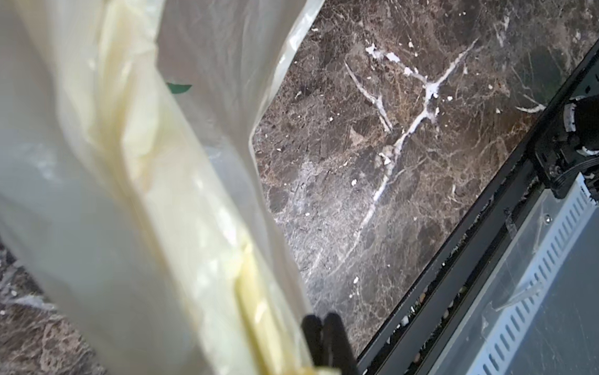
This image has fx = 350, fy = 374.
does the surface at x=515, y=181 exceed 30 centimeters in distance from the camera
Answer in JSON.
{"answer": true}
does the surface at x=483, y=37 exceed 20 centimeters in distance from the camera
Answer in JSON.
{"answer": true}
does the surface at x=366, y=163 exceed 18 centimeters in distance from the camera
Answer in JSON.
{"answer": true}
